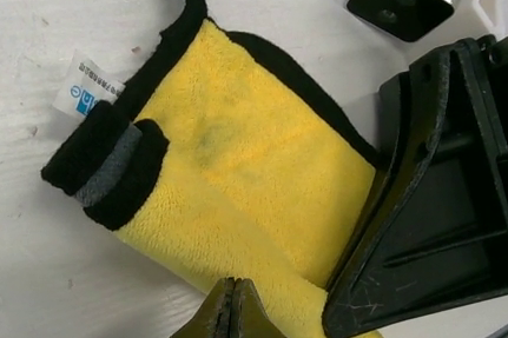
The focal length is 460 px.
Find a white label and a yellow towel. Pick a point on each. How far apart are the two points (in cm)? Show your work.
White label: at (87, 85), depth ≈ 16.3 cm
Yellow towel: at (239, 176), depth ≈ 18.1 cm
Gap in the image plane ≈ 6.2 cm
Depth gap = 18.1 - 16.3 = 1.8 cm
Straight-line distance = √(gap in the image plane² + depth gap²) = √(6.2² + 1.8²) = 6.5 cm
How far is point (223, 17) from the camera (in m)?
0.196
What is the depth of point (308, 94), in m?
0.209
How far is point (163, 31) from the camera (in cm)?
18.2
